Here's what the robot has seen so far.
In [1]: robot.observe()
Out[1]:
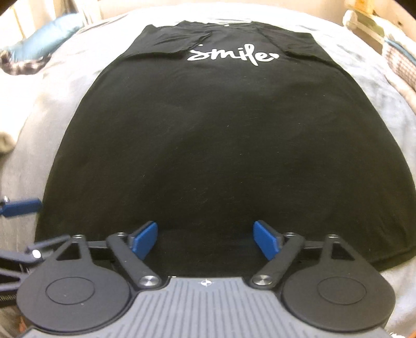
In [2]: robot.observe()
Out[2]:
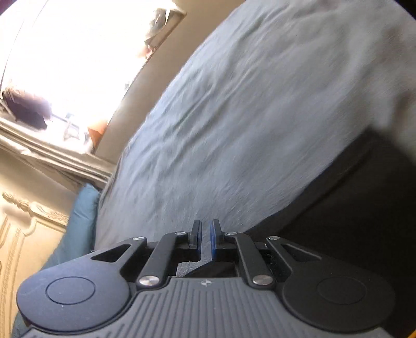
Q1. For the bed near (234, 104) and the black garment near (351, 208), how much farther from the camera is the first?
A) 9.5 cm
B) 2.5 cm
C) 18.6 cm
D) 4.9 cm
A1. C)

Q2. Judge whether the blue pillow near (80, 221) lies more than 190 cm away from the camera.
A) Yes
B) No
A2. B)

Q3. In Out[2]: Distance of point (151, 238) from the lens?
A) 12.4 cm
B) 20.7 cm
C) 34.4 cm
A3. C)

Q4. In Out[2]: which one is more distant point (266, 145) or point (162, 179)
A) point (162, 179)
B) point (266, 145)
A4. A)

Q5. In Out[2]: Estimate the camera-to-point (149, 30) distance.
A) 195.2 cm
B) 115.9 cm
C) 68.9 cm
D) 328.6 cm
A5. B)

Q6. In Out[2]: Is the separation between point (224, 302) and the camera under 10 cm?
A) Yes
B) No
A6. A)

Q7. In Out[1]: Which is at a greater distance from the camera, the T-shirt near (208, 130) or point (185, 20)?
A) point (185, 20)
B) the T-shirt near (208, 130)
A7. A)

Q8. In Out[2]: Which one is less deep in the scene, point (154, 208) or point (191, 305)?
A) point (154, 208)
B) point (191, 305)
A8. B)

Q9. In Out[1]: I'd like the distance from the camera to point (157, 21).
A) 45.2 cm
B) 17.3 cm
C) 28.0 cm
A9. A)

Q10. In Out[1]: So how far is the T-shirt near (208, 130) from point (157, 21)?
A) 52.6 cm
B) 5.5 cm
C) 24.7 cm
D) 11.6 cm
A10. A)

